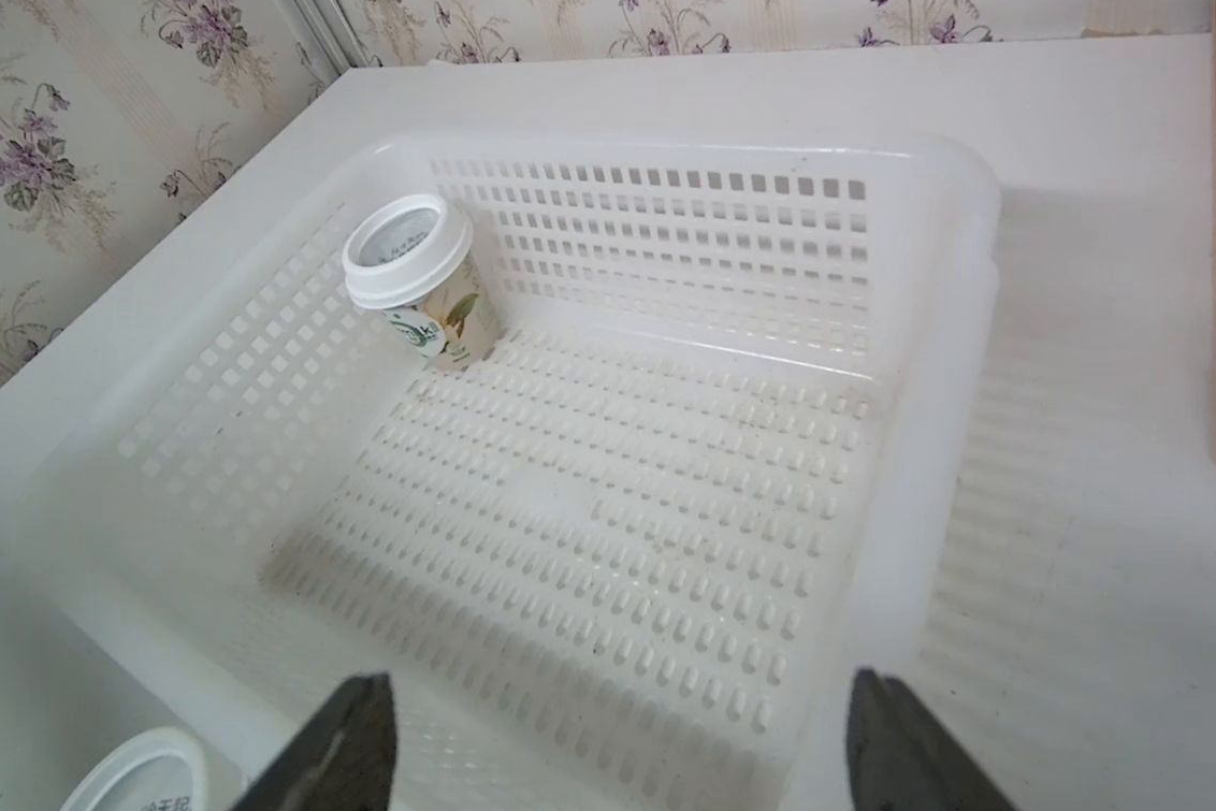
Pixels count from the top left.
### gripper aperture needed for the yogurt cup at pixel (410,277)?
6.5cm.

### Which is nearest the camera out of the yogurt cup at pixel (410,277) and the white basket at pixel (618,533)?
The white basket.

